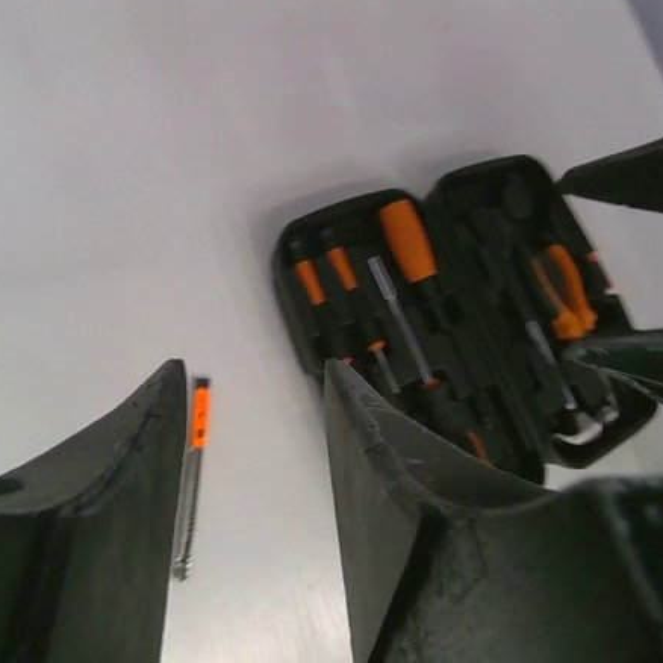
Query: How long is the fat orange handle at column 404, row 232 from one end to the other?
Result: about 6.3 centimeters
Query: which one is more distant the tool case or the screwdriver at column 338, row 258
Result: the tool case
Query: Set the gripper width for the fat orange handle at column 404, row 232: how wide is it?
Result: about 2.9 centimeters
